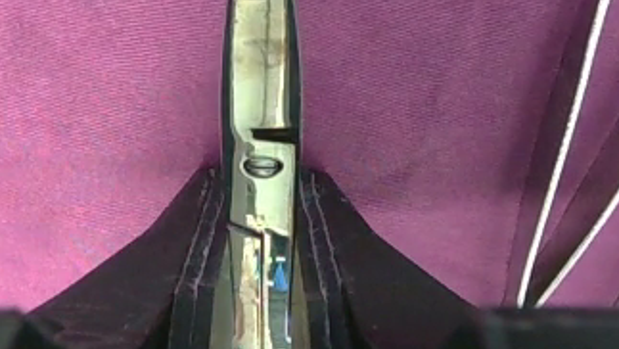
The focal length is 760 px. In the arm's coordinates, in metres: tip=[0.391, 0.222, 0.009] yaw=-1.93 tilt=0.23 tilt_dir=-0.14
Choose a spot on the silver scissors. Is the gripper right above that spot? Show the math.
Silver scissors: pixel (261, 94)
Going straight down, the gripper lands at: (249, 176)
Gap right in the image ~ 0.003 m
Gap up in the image ~ 0.029 m
Image right, in the arm's axes = (cos(yaw), sin(yaw)) = (cos(-1.93), sin(-1.93)) = (-0.352, -0.936)
Image up, in the arm's axes = (-sin(yaw), cos(yaw)) = (0.936, -0.352)
Move = gap right * image right + gap up * image up = 0.003 * (-0.352, -0.936) + 0.029 * (0.936, -0.352) = (0.026, -0.013) m
New position = tip + move = (0.391, 0.222) + (0.026, -0.013) = (0.417, 0.209) m
Length of the move = sqrt(0.026**2 + (-0.013)**2) = 0.029 m
Lined up (within 0.02 m)? 0.029 >= 0.02, so no
